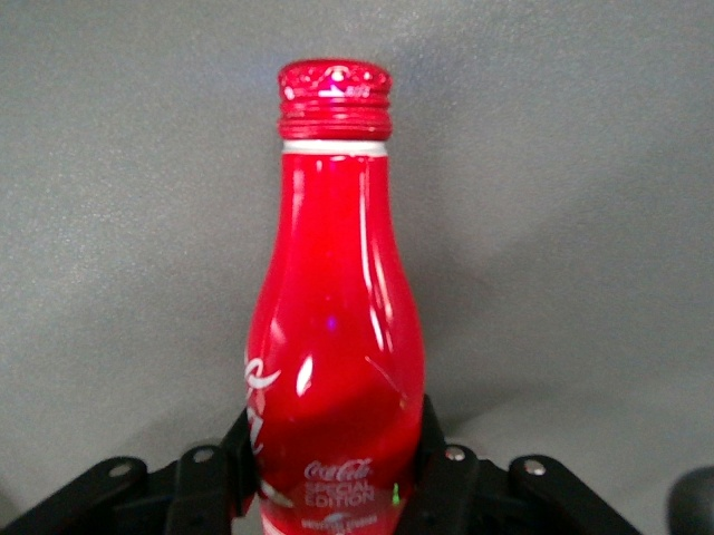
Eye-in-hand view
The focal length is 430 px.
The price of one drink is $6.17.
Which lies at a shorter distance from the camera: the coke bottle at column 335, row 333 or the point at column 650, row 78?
the coke bottle at column 335, row 333
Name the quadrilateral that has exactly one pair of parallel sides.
A quadrilateral with exactly one pair of parallel sides is a trapezoid, also called a trapezium.
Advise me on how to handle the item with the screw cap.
Grip it firmly without squeezing too hard, and keep it upright.
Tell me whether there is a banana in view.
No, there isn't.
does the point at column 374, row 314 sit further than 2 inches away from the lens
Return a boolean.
true
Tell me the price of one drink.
One drink costs $6.17.
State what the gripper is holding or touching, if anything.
The gripper is holding a red Coca-Cola bottle between its black fingers.
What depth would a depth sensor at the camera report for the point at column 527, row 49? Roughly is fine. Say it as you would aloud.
five inches
